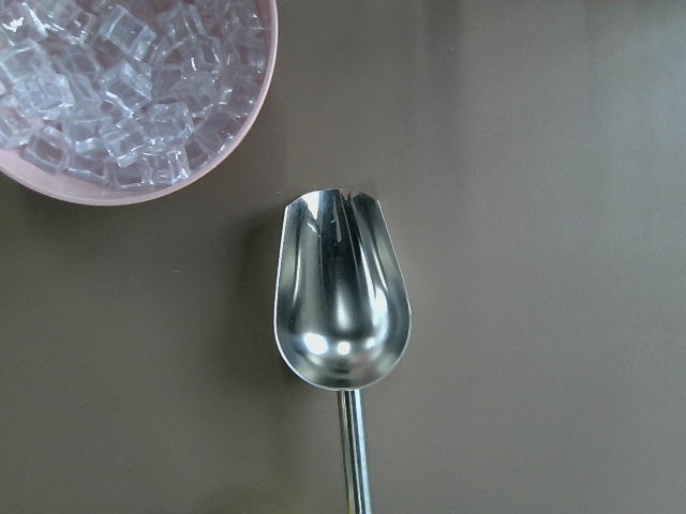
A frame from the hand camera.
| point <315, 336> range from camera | 14.6 inches |
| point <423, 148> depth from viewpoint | 15.4 inches |
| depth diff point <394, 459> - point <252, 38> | 3.7 inches |
